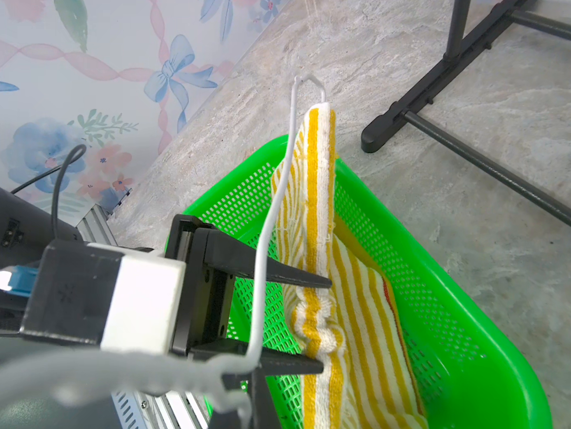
i need the depth for the spot at pixel (409, 24)
A rough figure will do.
~512 millimeters.

whats closer to the camera the spot at pixel (268, 194) or the spot at pixel (268, 64)
The spot at pixel (268, 194).

For my depth test, please say which of the spot at pixel (489, 30) and the spot at pixel (541, 273) is the farther object.
The spot at pixel (489, 30).

